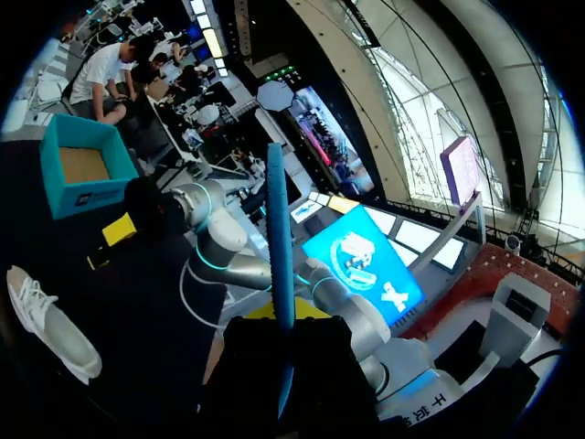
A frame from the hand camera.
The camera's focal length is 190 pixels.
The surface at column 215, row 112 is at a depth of 3.69 m.
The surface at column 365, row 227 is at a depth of 1.55 m.
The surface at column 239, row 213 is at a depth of 2.25 m.
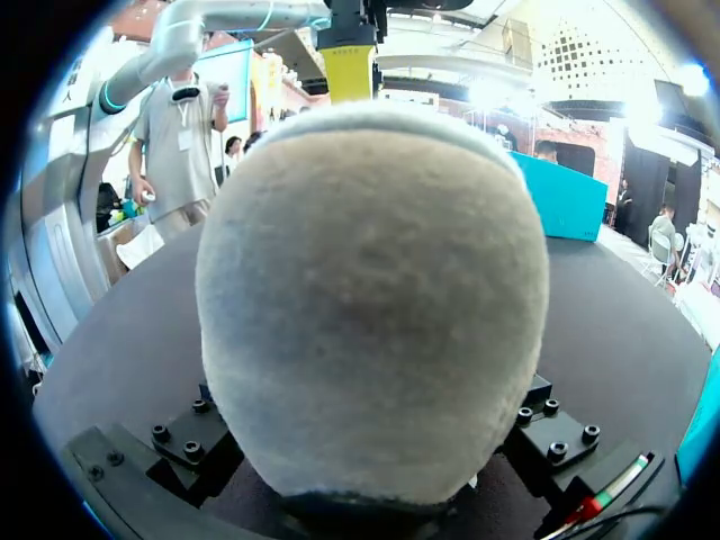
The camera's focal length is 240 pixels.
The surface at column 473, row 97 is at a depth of 4.14 m.
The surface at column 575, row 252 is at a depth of 0.30 m.
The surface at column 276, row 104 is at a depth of 3.53 m.
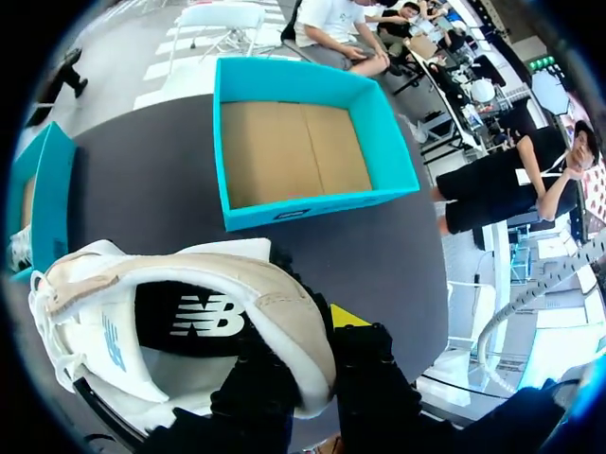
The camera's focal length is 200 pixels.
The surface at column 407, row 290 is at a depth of 0.52 m.
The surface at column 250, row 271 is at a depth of 0.08 m.
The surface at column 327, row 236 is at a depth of 0.42 m.
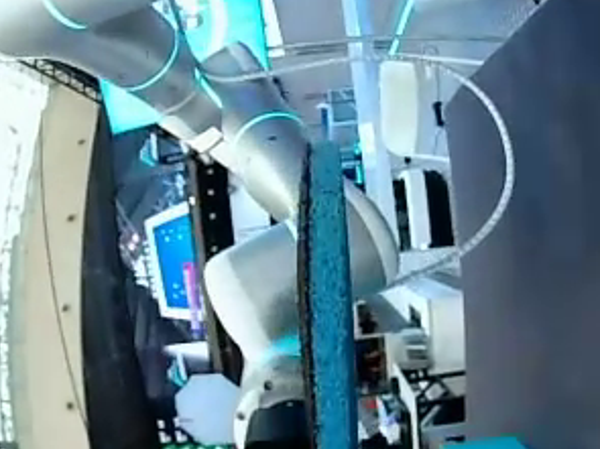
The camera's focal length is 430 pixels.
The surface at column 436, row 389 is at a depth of 2.18 m.
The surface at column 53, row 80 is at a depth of 5.19 m.
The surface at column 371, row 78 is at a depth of 2.11 m.
